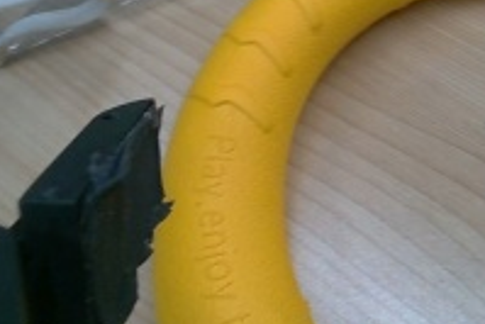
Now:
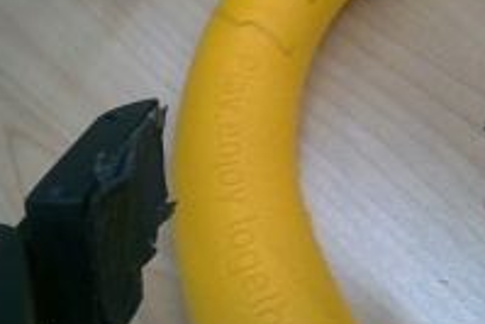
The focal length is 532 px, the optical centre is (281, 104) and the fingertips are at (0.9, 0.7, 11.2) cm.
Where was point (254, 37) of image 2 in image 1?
[231, 117]
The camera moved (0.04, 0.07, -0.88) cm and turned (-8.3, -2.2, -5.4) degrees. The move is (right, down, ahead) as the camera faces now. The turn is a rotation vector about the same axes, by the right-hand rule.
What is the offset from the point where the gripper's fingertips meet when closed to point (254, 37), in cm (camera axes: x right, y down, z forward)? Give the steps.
Match in image 1: (231, 117)
Lens distortion: small
Corrected for the turn = (231, 117) rotated by (8.3, 2.2, 5.4) degrees = (254, 36)
Parallax in y = 36 - 37 = -1 px, too small to triangulate
Depth ≈ 17.9 cm
Right of the camera = (x - centre x) · depth / focal length = (254 - 281) · 17.9 / 532 = -0.9 cm
Down from the camera = (y - centre y) · depth / focal length = (37 - 104) · 17.9 / 532 = -2.3 cm
From the fingertips = (right, down, depth) - fingertips = (-0.9, -2.3, 17.9) - (0.9, 0.7, 11.2) = (-1.8, -3.0, 6.7) cm
Would closing now pinch that exact spot? no
